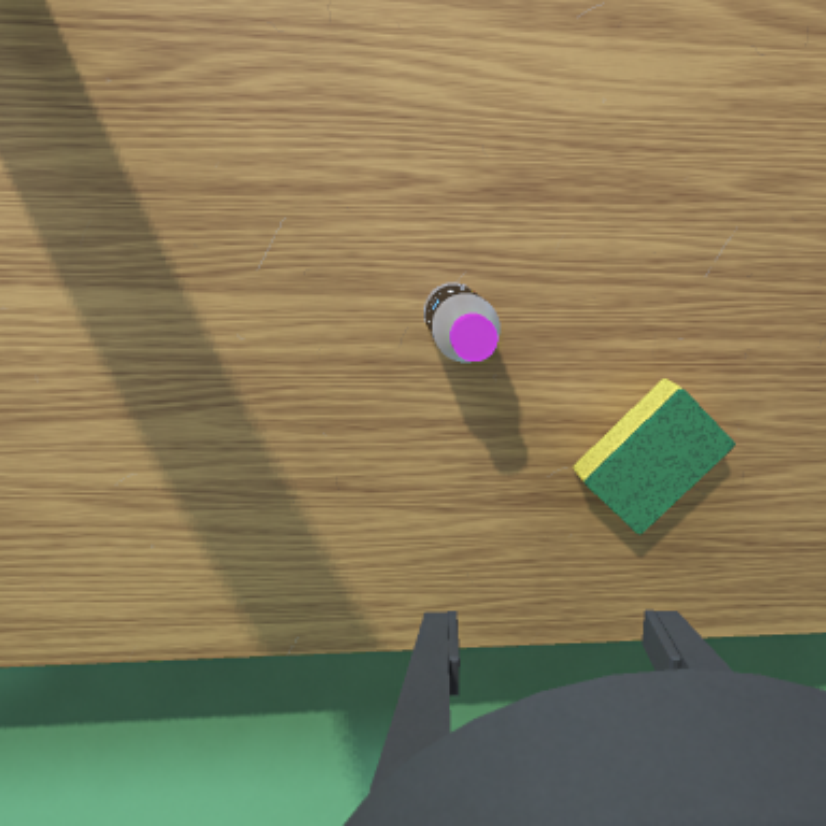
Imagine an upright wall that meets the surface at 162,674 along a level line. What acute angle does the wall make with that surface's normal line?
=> 90°.
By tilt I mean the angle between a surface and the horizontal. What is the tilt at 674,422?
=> 0°.
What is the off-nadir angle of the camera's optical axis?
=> 16°.
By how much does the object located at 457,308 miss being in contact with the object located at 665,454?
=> 147 mm.
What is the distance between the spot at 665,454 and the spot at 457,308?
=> 230 mm.
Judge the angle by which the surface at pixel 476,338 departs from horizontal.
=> 0°.
